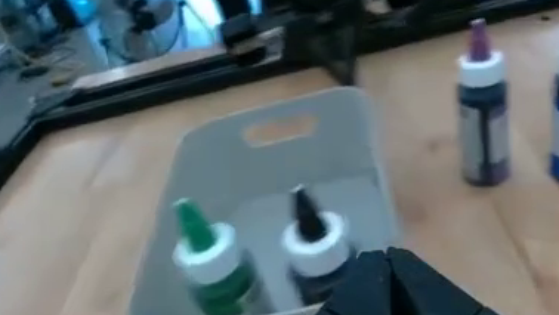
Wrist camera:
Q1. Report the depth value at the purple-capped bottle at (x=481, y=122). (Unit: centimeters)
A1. 30.8

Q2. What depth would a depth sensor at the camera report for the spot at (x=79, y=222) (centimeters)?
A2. 46.1

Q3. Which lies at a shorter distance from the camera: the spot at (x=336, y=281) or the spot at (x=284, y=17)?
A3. spot at (x=336, y=281)

